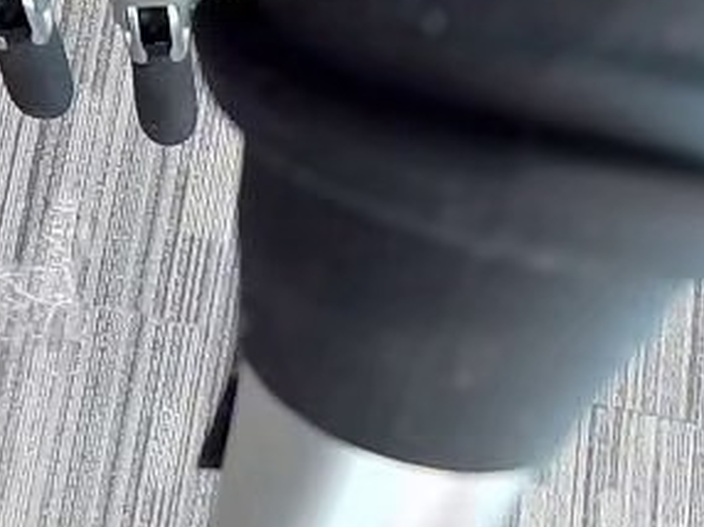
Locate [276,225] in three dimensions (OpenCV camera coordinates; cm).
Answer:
(-0.6, -0.3, 5.9)

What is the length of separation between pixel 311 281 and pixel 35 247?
0.580m

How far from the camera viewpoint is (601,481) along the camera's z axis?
88.5 cm

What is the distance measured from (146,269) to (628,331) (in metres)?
0.602

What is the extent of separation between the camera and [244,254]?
0.215 feet

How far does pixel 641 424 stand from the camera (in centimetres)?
92.7

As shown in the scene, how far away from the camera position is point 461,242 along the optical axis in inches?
2.05

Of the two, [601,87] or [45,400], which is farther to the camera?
[45,400]

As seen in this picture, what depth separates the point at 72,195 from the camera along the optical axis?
1.968 ft

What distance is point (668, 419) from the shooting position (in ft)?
3.131

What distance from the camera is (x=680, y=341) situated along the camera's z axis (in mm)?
979

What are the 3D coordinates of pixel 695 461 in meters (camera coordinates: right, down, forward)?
(0.414, 0.242, 0.973)

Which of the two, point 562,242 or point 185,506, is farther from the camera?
point 185,506

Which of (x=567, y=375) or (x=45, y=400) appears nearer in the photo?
(x=567, y=375)

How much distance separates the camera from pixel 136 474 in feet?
1.999

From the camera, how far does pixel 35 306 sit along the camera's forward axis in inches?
22.69

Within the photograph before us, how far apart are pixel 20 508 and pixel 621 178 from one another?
0.611 m

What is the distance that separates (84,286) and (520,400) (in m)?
0.585

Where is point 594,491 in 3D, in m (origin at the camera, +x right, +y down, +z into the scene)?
(0.267, 0.255, 0.877)

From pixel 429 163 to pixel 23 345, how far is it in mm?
589

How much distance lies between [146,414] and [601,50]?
61.9 cm
